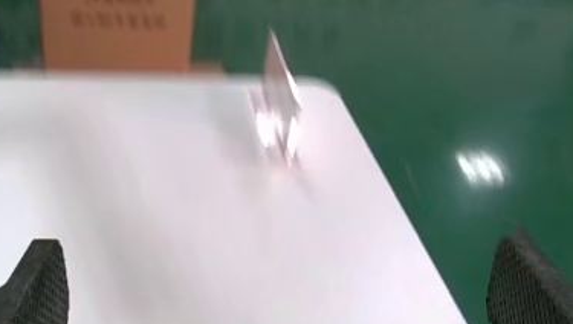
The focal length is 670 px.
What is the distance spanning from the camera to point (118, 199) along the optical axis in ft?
2.531

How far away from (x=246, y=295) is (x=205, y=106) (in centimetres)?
35.5

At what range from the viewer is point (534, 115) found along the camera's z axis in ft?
8.031

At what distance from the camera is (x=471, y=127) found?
234.9cm

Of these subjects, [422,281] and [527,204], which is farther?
[527,204]

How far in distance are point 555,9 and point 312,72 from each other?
1298mm

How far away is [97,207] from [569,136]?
1992 mm

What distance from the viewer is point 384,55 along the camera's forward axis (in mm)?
2711

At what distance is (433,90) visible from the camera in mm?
2526

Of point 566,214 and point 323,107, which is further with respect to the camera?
point 566,214

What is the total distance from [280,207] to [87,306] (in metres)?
0.262

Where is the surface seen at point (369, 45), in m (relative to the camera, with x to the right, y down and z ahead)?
(0.326, -0.466, 2.778)

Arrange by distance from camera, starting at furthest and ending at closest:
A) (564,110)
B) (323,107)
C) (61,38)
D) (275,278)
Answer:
(564,110), (61,38), (323,107), (275,278)

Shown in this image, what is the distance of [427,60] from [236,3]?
873 millimetres

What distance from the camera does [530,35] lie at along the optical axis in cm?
293.6

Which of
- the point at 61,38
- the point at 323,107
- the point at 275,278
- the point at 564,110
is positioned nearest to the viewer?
the point at 275,278

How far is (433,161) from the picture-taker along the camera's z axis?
2.182 m

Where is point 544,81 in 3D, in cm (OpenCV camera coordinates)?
(97.3, -29.8, 263.6)

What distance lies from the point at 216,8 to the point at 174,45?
51.43 inches

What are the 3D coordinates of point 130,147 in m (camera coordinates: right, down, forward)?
(-0.202, -0.018, 0.855)

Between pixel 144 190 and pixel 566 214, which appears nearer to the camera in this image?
pixel 144 190

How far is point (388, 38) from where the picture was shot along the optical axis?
2.822 meters

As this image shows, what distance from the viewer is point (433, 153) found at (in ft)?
7.260
